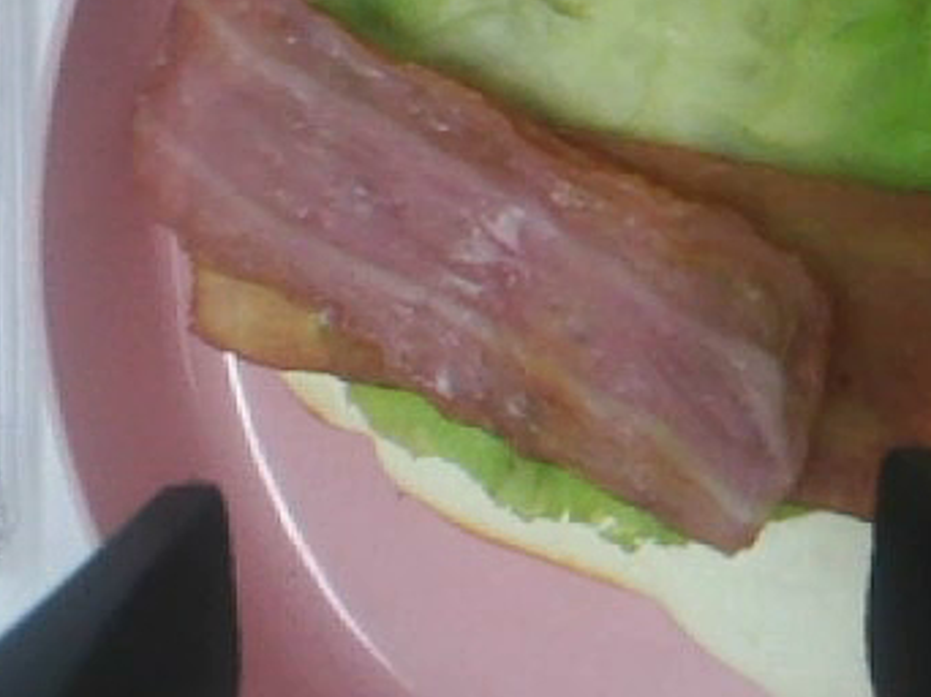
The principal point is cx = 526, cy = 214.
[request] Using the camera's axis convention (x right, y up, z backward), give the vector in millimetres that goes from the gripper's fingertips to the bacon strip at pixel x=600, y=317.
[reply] [10, 17, -64]
